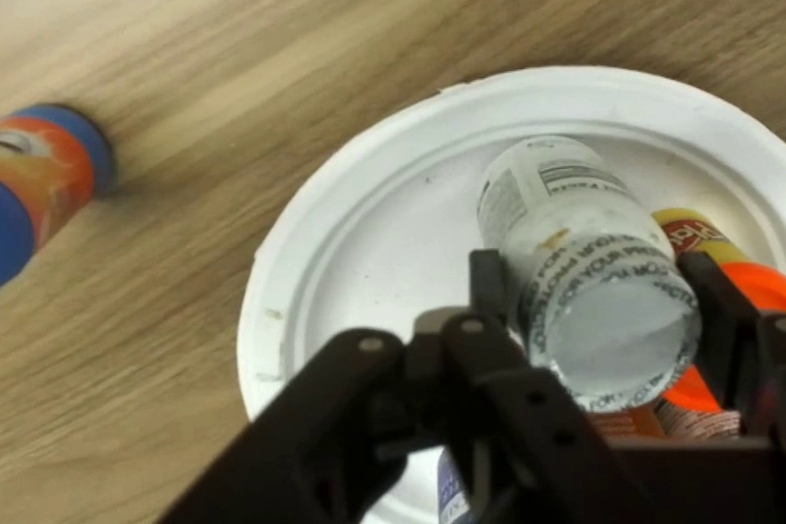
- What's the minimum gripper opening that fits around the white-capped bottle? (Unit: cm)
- about 3.8 cm
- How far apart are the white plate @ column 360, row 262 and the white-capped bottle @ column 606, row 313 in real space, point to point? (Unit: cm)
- about 10.9 cm
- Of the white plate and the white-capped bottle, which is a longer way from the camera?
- the white plate
